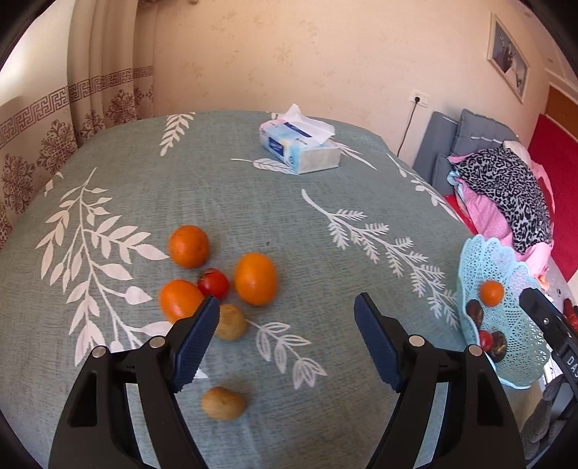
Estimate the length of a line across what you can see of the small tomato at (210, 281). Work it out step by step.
True size ≈ 2.5 cm
Edge pixels: (199, 277), (229, 289)
Size in the image = √((229 − 199)² + (289 − 277)²) = 32 px
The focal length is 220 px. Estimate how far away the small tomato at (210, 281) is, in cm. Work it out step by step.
Depth = focal length × true size ÷ size in the image = 220 × 2.5 ÷ 32 = 17.2 cm
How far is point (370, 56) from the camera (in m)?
0.832
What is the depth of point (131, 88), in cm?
46.3
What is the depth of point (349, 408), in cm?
12.6
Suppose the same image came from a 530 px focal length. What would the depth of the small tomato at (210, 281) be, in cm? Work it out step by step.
Depth = focal length × true size ÷ size in the image = 530 × 2.5 ÷ 32 = 41.4 cm
